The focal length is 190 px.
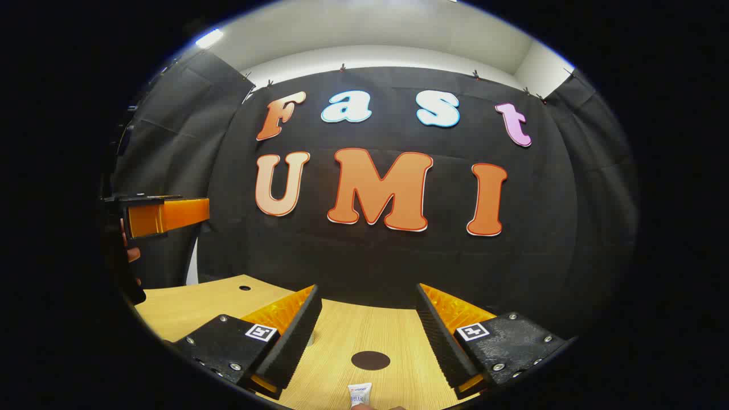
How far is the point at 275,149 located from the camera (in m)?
0.72

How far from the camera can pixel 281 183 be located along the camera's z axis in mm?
705

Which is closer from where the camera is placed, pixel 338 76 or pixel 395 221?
pixel 395 221

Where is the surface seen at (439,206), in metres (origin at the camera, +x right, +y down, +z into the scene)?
(0.248, -0.011, 0.580)

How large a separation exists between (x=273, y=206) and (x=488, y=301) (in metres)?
1.03

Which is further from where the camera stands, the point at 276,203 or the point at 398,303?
the point at 276,203

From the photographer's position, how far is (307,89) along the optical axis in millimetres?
735

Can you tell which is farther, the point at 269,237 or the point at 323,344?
the point at 269,237

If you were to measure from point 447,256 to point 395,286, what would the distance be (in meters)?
0.23

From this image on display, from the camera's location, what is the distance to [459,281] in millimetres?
576

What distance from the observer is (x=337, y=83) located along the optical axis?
2.325ft

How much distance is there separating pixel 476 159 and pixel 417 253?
1.461ft

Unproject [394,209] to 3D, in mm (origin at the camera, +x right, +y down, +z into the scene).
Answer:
(94, 0, 606)

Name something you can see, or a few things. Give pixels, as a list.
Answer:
- dark round coaster [370,360]
- toothpaste [360,394]

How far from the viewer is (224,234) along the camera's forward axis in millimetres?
729

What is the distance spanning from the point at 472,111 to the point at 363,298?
997mm

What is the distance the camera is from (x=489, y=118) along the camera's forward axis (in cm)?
56.3

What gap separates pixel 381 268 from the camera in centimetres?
62.6
